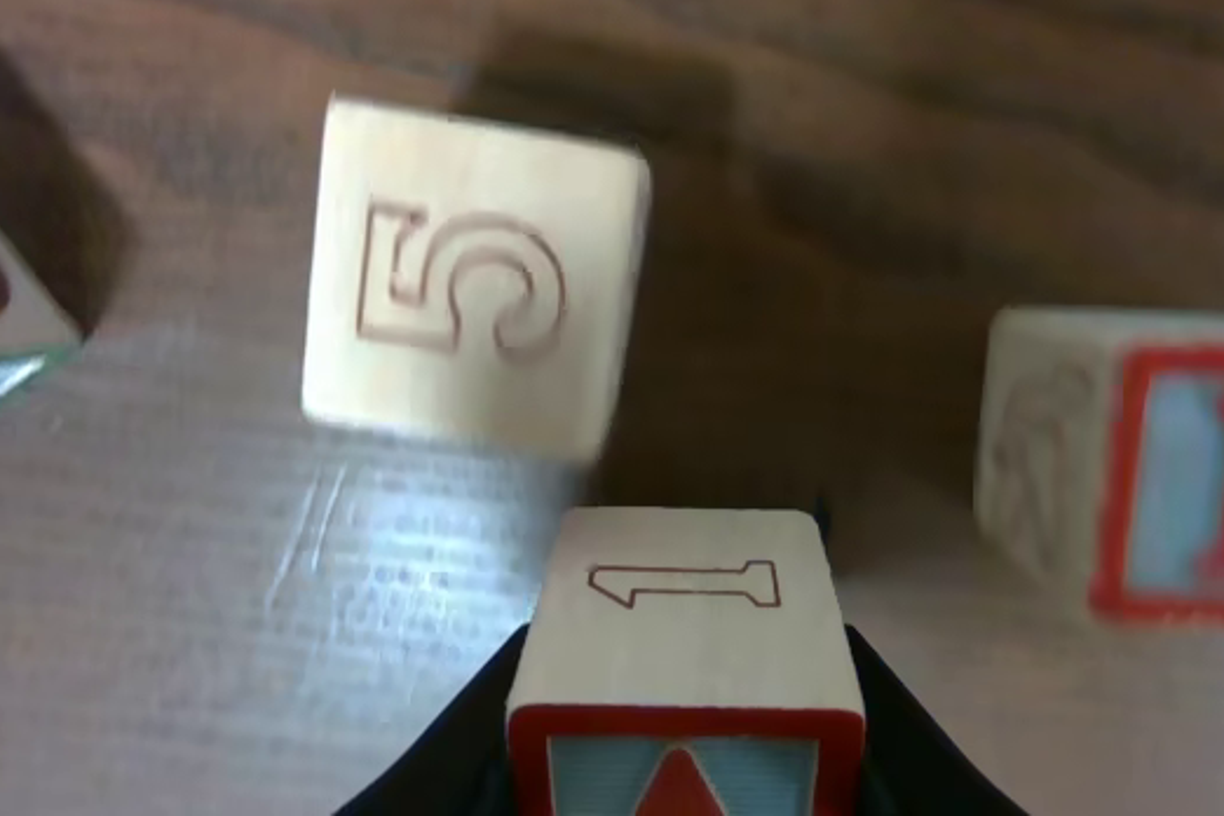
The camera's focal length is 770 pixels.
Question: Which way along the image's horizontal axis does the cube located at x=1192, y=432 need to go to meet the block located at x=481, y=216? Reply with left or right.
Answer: left

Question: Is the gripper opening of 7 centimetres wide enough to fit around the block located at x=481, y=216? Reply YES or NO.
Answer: YES

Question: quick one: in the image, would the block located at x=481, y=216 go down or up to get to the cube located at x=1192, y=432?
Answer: down

